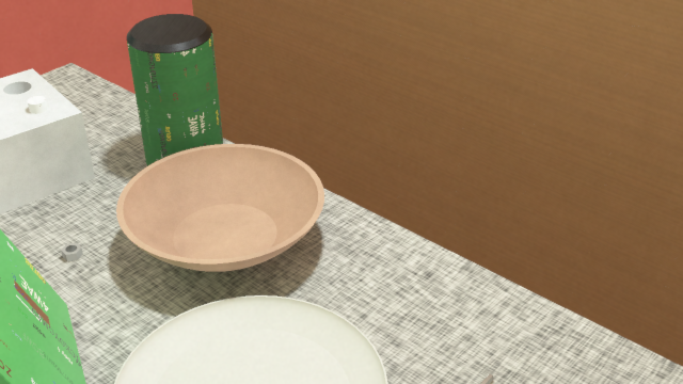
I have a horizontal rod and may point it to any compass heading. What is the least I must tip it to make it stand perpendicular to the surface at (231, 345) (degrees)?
About 90°.

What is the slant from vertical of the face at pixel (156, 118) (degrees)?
About 0°.

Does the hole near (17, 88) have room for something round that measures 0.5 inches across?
Yes.

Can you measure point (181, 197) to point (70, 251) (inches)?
About 3.6 inches.

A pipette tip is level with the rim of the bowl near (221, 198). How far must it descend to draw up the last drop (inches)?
About 1.3 inches.

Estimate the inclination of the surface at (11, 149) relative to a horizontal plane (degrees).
About 90°.

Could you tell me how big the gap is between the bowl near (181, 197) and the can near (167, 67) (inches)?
About 0.5 inches.

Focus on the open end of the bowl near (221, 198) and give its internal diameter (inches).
About 5.5 inches.

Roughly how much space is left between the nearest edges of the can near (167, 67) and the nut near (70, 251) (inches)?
About 4.1 inches.

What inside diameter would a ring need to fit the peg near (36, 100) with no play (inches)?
About 0.5 inches.

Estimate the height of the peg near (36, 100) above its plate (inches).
About 0.3 inches.

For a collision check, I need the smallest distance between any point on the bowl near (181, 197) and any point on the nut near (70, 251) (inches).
About 1.7 inches.

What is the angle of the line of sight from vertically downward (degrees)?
About 55°.

